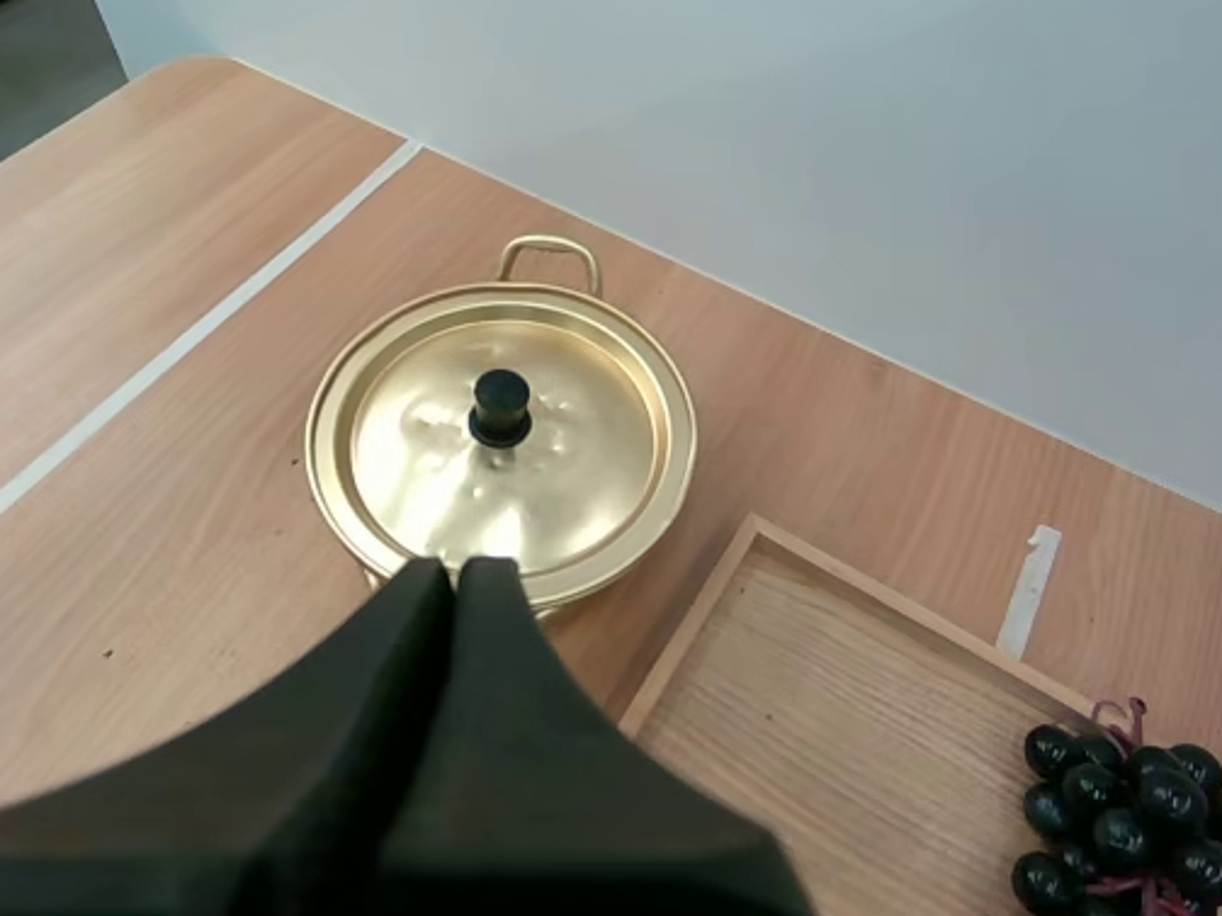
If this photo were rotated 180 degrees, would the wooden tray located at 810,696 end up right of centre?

no

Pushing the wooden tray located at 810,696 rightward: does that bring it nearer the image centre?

no

